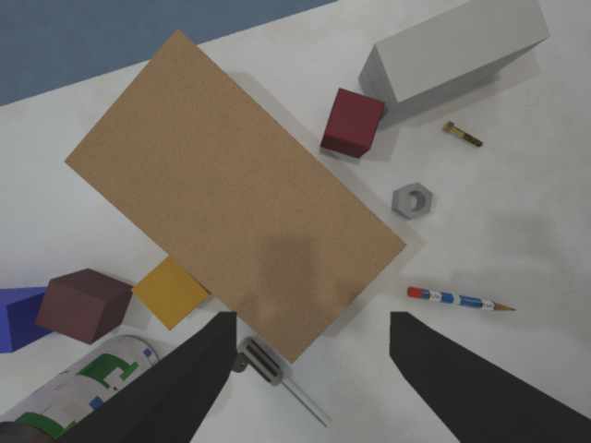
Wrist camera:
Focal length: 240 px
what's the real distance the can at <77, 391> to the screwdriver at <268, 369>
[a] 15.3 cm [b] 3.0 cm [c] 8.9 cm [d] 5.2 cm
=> a
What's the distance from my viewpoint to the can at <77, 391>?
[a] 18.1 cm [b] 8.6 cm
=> a
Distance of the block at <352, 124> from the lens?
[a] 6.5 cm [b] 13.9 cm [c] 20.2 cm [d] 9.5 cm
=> c
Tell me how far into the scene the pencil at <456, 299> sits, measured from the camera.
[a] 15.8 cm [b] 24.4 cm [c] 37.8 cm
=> b
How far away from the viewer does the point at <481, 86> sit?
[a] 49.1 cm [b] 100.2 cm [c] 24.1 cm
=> c
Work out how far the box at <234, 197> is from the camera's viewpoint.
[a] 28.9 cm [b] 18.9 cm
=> b
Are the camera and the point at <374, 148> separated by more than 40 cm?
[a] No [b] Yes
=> a
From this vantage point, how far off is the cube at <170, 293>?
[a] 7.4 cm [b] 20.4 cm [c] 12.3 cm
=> b
